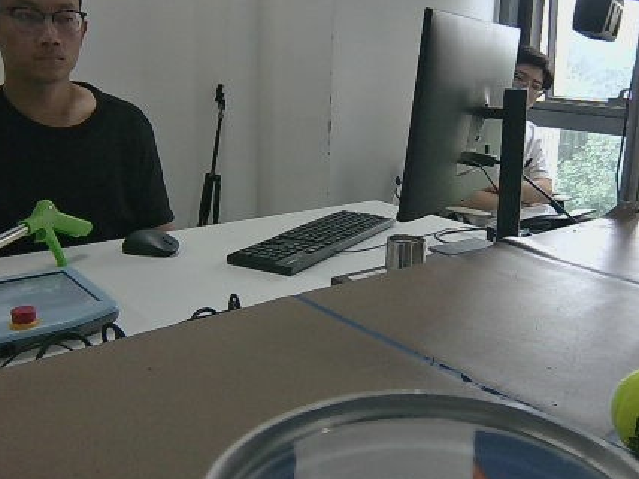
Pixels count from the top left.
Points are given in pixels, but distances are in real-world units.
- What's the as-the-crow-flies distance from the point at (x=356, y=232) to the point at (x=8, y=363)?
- roughly 0.73 m
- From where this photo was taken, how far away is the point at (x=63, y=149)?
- Approximately 1.37 m.
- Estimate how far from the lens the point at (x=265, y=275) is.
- It's about 1.19 m away.
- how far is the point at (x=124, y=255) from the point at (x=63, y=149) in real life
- About 0.26 m, straight-line.
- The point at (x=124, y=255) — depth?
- Depth: 1.28 m.
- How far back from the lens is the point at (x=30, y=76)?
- Its depth is about 1.32 m.
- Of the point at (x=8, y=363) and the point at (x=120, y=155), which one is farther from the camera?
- Looks like the point at (x=120, y=155).
